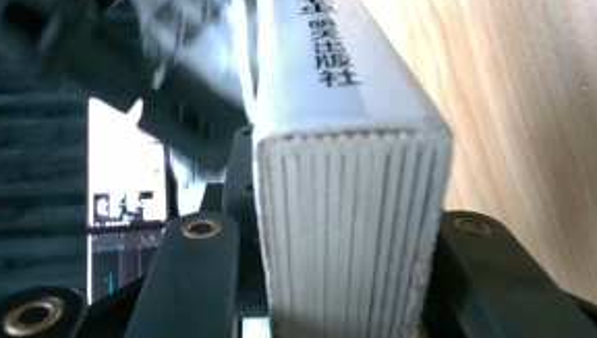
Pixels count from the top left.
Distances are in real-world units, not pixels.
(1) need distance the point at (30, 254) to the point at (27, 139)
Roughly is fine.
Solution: 55 centimetres
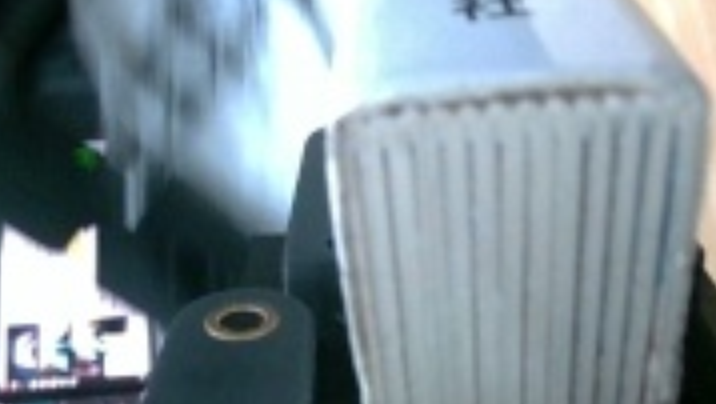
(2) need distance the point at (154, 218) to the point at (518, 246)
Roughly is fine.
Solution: 9 centimetres
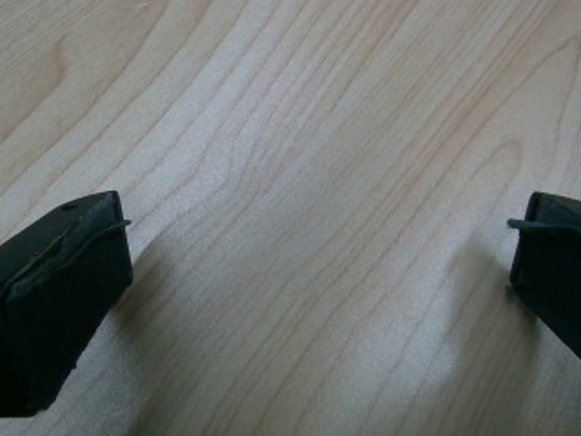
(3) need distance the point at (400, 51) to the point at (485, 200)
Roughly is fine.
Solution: 5 centimetres
